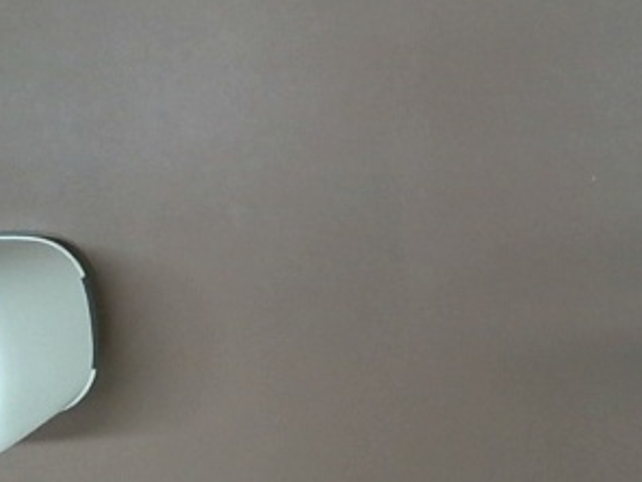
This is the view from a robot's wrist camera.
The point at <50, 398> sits 0.568 metres from the camera.
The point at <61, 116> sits 0.631 metres from the camera.
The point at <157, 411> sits 0.646 metres from the camera.
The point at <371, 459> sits 0.634 metres from the camera.
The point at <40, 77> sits 0.630 metres from the camera.
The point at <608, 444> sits 0.616 metres from the camera.
